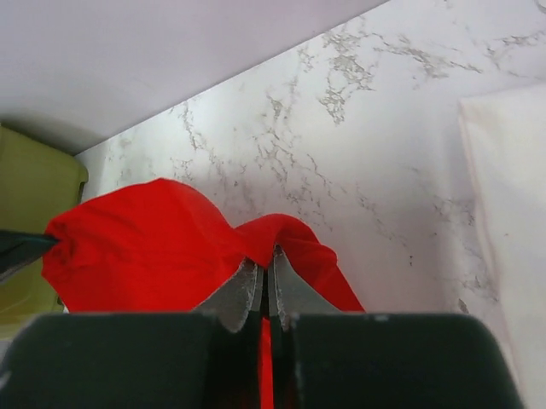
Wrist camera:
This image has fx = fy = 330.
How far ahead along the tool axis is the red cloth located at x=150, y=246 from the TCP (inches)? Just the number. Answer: 3
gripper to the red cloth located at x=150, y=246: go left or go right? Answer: left
